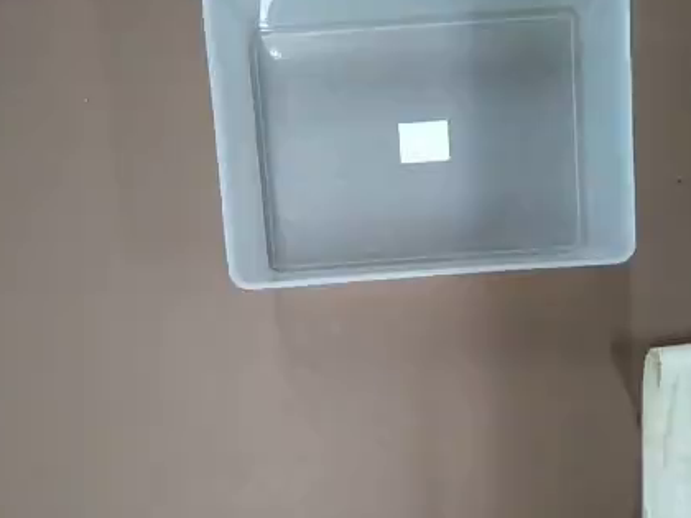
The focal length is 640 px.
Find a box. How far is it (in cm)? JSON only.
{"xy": [227, 150], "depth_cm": 51.2}
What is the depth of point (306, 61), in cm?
58.0
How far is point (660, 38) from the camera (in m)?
0.576
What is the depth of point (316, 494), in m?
0.630
